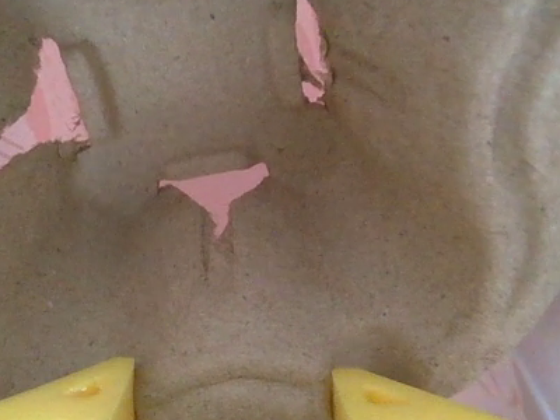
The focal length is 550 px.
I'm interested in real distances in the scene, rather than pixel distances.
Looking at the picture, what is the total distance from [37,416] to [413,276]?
60mm

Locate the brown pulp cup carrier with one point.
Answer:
[233,188]

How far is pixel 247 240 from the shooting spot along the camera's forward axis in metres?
0.109

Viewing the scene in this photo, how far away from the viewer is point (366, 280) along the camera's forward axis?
0.098 m

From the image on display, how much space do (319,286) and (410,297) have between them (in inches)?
0.62

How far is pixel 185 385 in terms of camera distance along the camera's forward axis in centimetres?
8.4

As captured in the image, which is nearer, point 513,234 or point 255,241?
point 513,234

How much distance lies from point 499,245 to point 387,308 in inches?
0.83

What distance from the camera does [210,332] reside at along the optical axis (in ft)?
0.299

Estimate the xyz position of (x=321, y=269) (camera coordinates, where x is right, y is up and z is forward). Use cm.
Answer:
(0.7, -1.1, 10.2)

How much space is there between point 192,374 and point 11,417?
2.6 cm

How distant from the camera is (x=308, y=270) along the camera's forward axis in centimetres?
10.2

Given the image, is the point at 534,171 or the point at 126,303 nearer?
the point at 534,171

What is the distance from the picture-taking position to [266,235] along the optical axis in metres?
0.110

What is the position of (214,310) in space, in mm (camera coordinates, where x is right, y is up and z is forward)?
(-11, -17, 95)

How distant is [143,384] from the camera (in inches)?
3.37

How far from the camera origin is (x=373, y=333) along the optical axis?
0.305 ft
